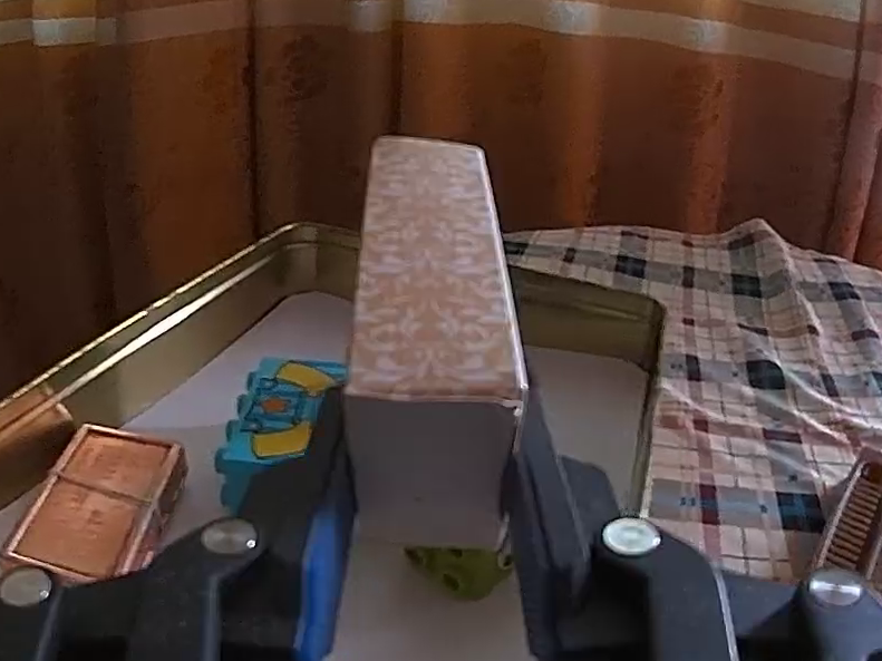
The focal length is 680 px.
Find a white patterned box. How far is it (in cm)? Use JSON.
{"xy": [434, 397], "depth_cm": 9.1}
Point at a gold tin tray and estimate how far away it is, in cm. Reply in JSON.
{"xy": [124, 371], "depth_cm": 24.8}
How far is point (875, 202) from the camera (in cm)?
64.4
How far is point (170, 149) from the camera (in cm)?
70.2
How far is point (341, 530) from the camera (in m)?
0.091
